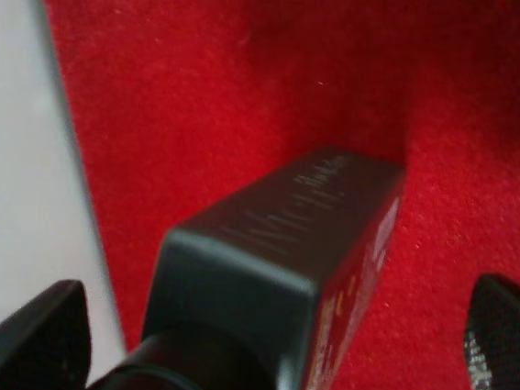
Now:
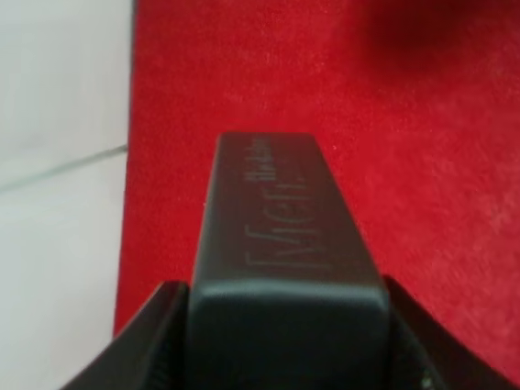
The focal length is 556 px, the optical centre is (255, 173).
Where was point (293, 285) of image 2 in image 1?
moved
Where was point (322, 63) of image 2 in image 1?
[386, 307]
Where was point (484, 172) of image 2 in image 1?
out of view
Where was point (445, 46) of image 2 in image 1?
out of view
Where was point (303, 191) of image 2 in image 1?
moved
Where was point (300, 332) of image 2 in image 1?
moved
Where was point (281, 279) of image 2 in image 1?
moved
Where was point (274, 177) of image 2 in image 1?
moved
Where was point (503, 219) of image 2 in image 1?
out of view
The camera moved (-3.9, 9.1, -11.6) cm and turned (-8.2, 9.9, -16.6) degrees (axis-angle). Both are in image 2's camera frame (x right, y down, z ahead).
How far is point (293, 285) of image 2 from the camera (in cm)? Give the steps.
Match in image 1: it moved, so can't triangulate
Depth ≈ 9.4 cm
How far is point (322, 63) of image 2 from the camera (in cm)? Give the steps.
Match in image 1: (386, 307)
Lens distortion: small
Corrected for the turn = (386, 307) rotated by (8.2, -9.9, 16.6) degrees = (256, 241)
Shift in y = 241 − 63 = 178 px
Pixels from centre = 241 − 173 = 68 px
Depth = (focal length × move down − pixels from centre × move ahead) / shift = (556 × 9.1 − 68 × (-11.6)) / 178 = (5059.6 − (-788.8)) / 178 = 5848.4 / 178 = 32.9 cm
